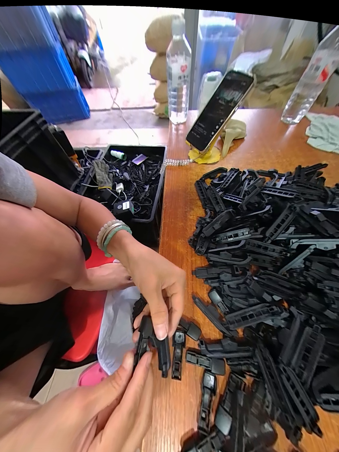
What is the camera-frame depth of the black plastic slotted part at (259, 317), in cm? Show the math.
Edge pixels: (226, 324), (284, 307)
Physical size across the view: about 8.5 cm
Apparent size = sqrt((284 - 226)^2 + (324 - 307)^2) = 60 px
Focal length: about 140 px
Depth = focal length * physical size / apparent size = 140 * 8.5 / 60 = 19.8 cm
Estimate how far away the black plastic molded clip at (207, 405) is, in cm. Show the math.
Edge pixels: (210, 372), (203, 433)
Physical size across the view: about 7.6 cm
Apparent size = sqrt((210 - 203)^2 + (433 - 372)^2) = 61 px
Depth = focal length * physical size / apparent size = 140 * 7.6 / 61 = 17.4 cm
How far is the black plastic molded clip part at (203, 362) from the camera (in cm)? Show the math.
Edge pixels: (185, 355), (225, 369)
Physical size across the view: about 5.7 cm
Apparent size = sqrt((225 - 185)^2 + (369 - 355)^2) = 42 px
Depth = focal length * physical size / apparent size = 140 * 5.7 / 42 = 19.0 cm
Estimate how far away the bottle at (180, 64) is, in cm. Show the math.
Edge pixels: (179, 17), (178, 124)
Physical size across the view: about 33.6 cm
Apparent size = sqrt((179 - 178)^2 + (124 - 17)^2) = 107 px
Depth = focal length * physical size / apparent size = 140 * 33.6 / 107 = 44.0 cm
